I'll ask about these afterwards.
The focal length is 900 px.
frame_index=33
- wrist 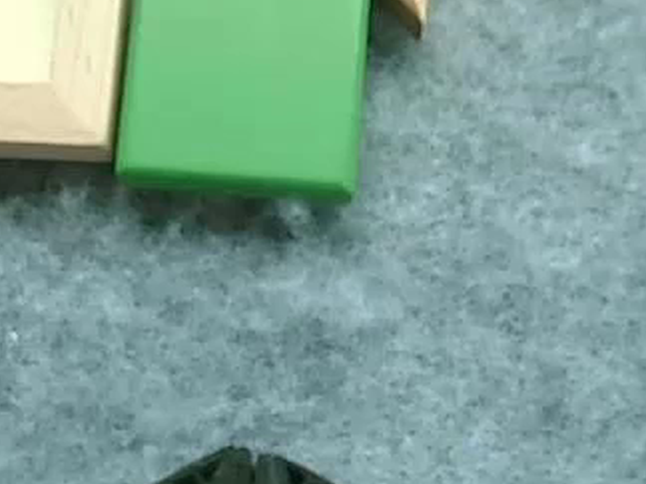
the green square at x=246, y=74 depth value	134 mm
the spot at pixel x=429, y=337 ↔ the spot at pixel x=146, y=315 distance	44 mm
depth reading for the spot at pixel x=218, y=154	131 mm
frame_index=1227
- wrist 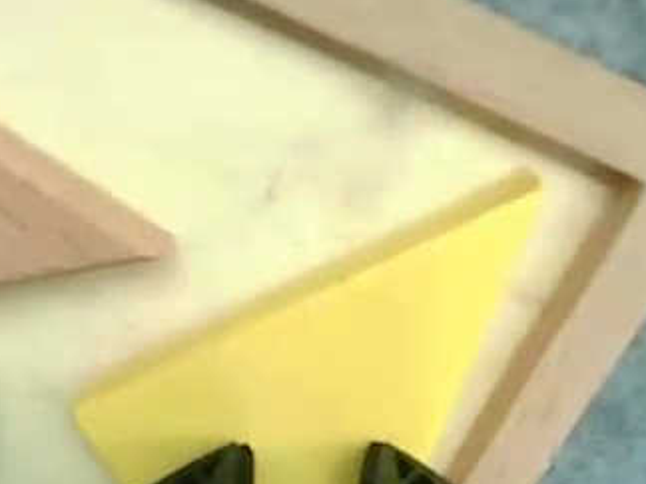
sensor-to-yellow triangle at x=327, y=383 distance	120 mm
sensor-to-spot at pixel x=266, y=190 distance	117 mm
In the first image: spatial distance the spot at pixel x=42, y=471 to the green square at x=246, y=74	67 mm
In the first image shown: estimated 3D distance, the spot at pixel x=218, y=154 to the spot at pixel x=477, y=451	59 mm
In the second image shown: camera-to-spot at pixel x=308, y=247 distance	120 mm
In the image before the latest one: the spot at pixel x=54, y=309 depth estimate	139 mm
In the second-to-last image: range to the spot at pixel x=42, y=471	133 mm
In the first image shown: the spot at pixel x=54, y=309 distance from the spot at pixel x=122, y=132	30 mm
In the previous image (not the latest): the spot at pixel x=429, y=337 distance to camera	138 mm
